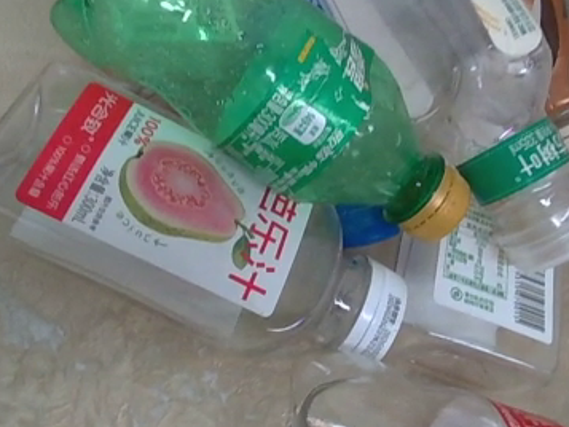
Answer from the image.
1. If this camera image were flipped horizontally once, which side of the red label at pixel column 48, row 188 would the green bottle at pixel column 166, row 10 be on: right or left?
left
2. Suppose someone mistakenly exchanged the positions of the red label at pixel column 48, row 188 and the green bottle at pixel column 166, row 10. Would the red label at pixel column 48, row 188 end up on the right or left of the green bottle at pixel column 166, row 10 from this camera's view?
right
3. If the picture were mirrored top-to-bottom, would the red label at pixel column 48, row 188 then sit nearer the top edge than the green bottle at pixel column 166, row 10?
yes
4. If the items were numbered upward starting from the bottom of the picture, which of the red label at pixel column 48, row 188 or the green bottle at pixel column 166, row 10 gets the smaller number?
the red label
